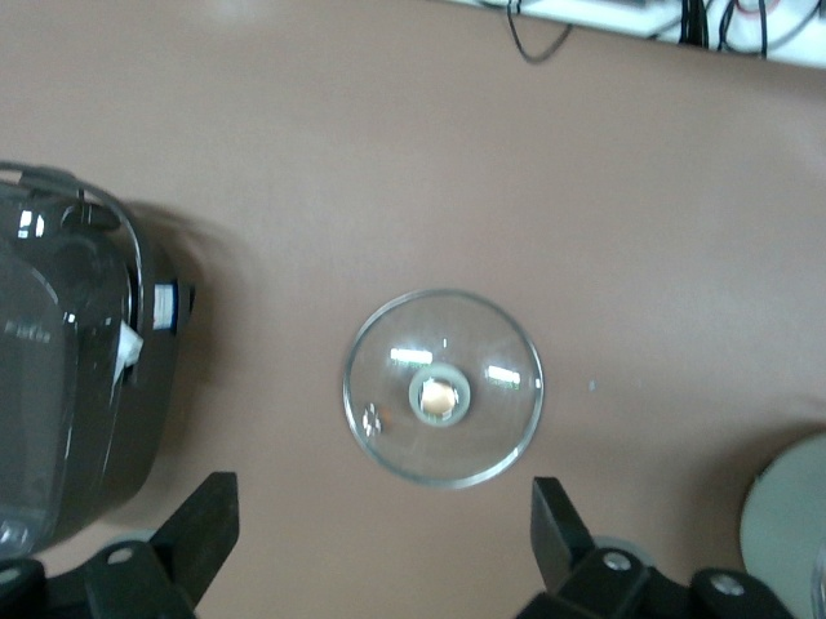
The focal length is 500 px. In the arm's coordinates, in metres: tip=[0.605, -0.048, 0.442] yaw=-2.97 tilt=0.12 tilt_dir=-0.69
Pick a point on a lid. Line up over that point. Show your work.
Lid: at (443, 377)
Where the gripper would land: (438, 366)
Gap right in the picture ~ 0.006 m
Gap up in the picture ~ -0.011 m
Picture right, in the arm's axes = (cos(yaw), sin(yaw)) = (cos(-2.97), sin(-2.97)) = (-0.985, -0.171)
Picture up, in the arm's axes = (-sin(yaw), cos(yaw)) = (0.171, -0.985)
Move = gap right * picture right + gap up * picture up = 0.006 * (-0.985, -0.171) + (-0.011) * (0.171, -0.985) = (-0.008, 0.010) m
New position = tip + move = (0.605, -0.048) + (-0.008, 0.010) = (0.597, -0.038) m
Length of the move = sqrt((-0.008)**2 + 0.010**2) = 0.013 m
Already lined up (within 0.02 m)? 0.013 < 0.02, so yes
